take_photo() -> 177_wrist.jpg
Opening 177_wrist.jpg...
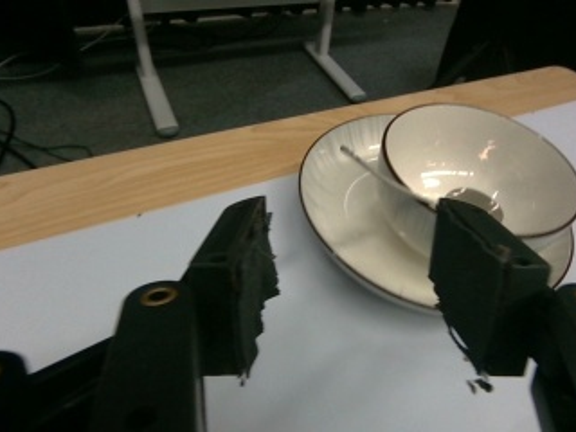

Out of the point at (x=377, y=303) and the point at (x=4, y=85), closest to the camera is the point at (x=377, y=303).
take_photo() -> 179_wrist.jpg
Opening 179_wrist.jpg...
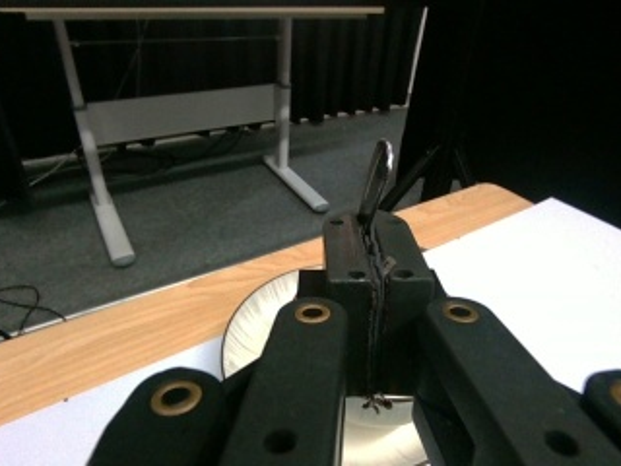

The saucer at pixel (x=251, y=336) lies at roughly 31.8 cm from the camera.
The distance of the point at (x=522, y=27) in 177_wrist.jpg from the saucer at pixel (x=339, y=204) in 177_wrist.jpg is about 126.1 cm.
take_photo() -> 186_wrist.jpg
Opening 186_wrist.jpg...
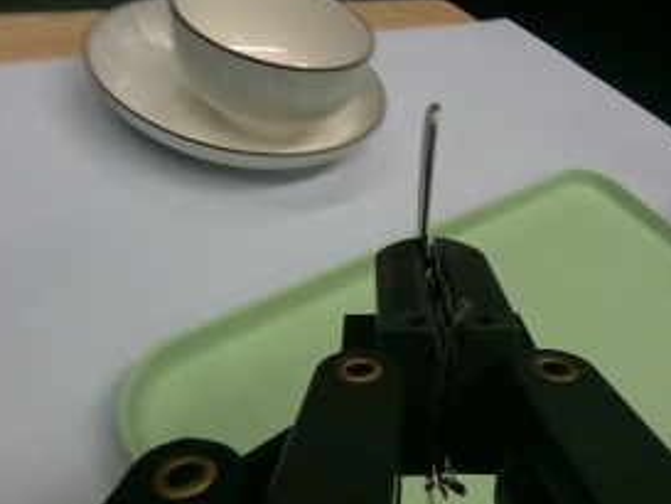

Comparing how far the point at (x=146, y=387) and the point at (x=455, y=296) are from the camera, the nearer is the point at (x=455, y=296).
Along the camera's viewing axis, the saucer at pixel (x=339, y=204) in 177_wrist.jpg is 27.3 cm out.
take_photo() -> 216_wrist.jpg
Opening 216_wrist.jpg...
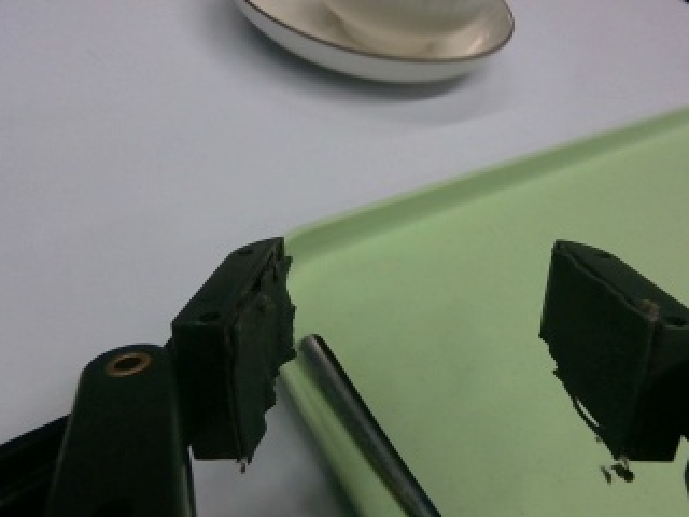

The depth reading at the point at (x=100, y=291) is 16.4 cm.
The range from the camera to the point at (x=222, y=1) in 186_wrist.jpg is 33.1 cm.
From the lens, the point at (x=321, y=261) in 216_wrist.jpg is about 18.1 cm away.
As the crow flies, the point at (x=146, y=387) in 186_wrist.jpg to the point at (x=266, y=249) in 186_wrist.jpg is 9.9 cm.
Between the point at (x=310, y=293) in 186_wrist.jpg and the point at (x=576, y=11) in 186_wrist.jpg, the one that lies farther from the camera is the point at (x=576, y=11) in 186_wrist.jpg.
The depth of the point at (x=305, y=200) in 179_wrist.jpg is 167.6 cm.
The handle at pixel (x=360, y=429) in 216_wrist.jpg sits 14.1 cm from the camera.
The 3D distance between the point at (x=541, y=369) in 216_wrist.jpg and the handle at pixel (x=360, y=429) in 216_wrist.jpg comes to 7.3 cm.
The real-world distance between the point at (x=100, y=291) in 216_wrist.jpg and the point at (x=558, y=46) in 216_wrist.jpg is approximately 36.2 cm.
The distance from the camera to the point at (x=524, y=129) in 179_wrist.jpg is 113.6 cm.
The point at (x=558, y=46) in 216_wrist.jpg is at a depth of 35.4 cm.
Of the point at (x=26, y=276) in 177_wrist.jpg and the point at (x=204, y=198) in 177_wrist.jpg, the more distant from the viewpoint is the point at (x=204, y=198) in 177_wrist.jpg.
